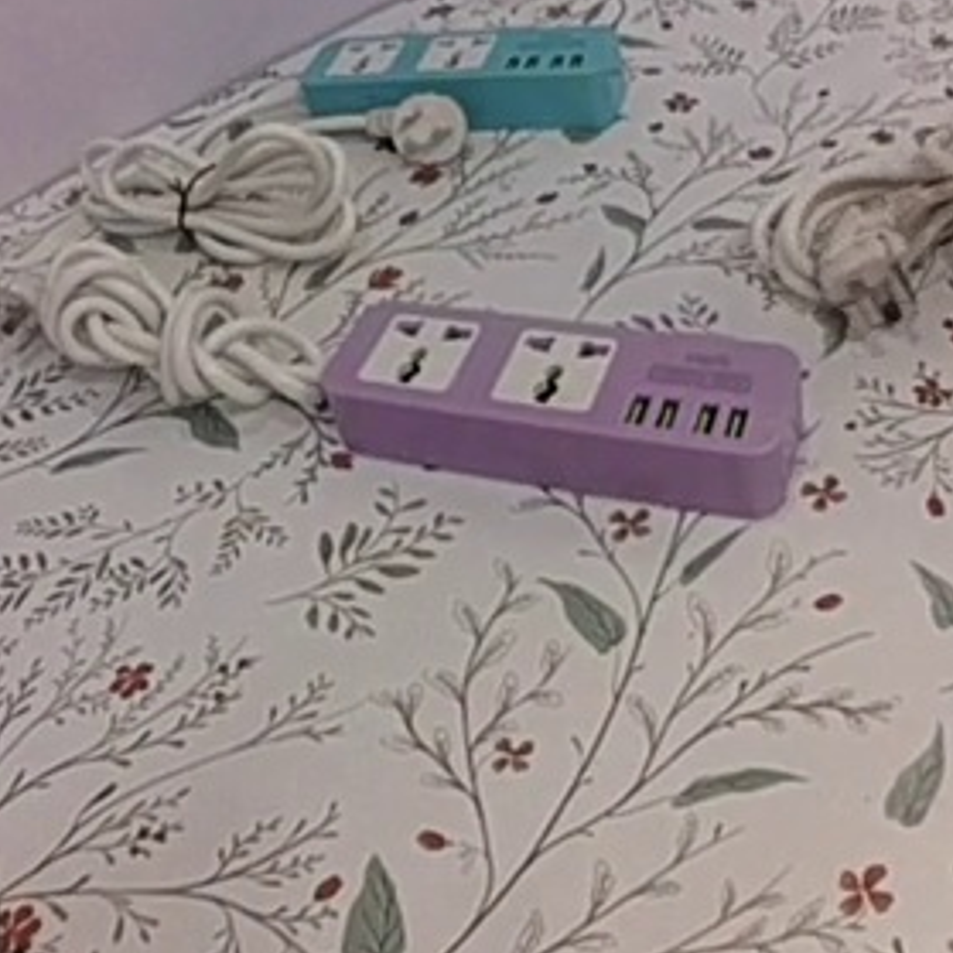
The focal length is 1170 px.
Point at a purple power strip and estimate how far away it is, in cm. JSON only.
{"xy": [681, 421], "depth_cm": 35.1}
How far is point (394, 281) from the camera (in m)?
0.48
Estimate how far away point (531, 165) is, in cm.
52.9
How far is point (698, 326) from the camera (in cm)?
42.7
